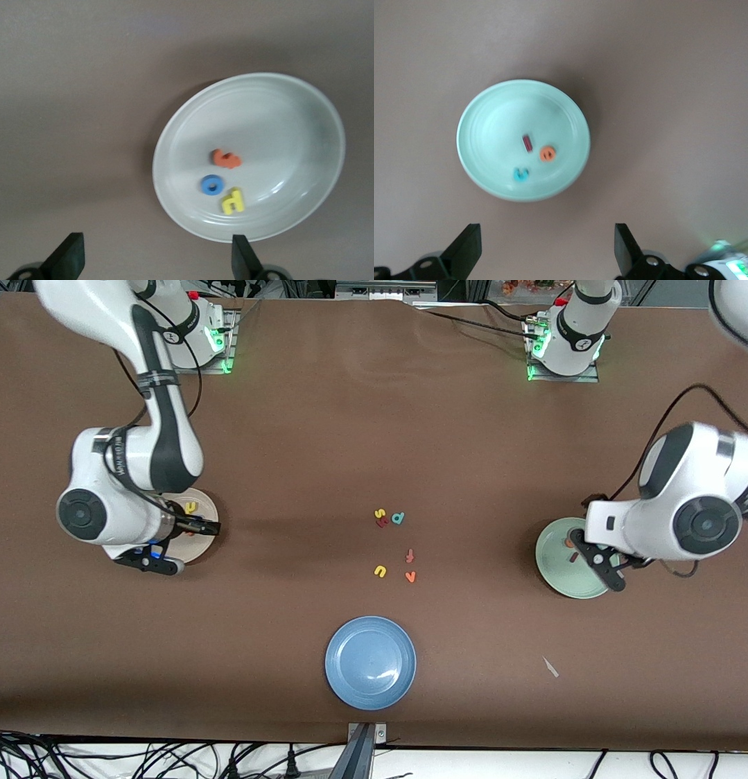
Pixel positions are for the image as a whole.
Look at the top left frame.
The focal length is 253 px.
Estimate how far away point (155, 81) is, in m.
0.245
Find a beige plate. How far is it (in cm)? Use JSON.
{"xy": [292, 115], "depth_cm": 25.8}
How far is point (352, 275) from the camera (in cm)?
36.6
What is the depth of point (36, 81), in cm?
24.2
